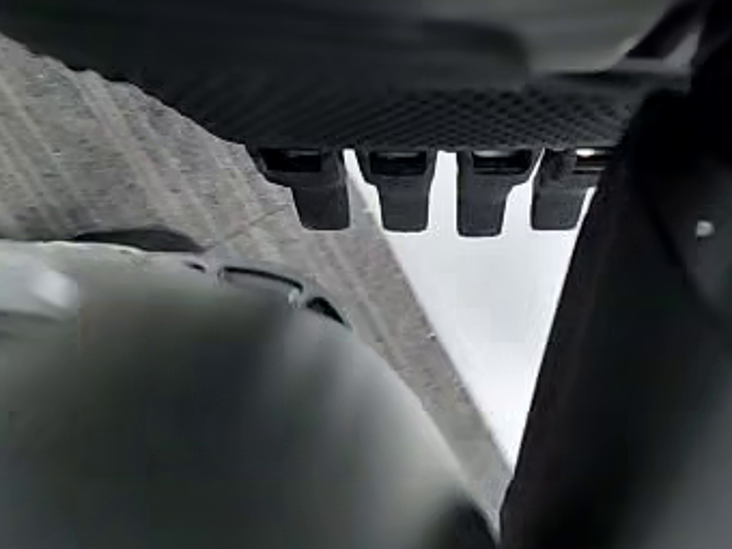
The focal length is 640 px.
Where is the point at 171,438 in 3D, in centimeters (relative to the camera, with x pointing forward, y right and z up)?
(8.5, -2.4, -2.1)

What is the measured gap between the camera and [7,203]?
1.897 ft

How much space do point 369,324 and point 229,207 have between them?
0.169 m

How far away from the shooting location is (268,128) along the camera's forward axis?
0.090 meters

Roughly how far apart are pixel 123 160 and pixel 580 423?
590 mm

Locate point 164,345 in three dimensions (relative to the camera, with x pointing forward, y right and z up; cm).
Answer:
(10.6, -3.1, -1.2)

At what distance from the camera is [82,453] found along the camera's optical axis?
0.267 feet

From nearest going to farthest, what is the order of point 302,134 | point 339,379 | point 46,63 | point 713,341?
point 713,341, point 302,134, point 339,379, point 46,63

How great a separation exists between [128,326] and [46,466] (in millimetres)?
35

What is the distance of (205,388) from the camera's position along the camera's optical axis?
96mm

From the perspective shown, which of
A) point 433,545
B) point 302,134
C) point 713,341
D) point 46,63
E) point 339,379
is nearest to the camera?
point 713,341

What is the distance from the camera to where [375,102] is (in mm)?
79

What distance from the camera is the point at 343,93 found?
77 millimetres

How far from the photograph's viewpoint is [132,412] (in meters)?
0.090

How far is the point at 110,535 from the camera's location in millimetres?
68

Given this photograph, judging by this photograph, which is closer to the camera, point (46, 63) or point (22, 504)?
point (22, 504)

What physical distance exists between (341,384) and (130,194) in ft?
1.739

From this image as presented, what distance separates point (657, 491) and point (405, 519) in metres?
0.031

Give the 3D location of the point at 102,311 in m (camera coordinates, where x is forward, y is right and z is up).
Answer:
(0.117, -0.044, -0.007)

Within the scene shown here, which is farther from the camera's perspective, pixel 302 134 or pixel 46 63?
pixel 46 63

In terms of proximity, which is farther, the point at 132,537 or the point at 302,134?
the point at 302,134

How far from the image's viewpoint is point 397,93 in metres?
0.075

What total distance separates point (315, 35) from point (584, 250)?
1.18 inches
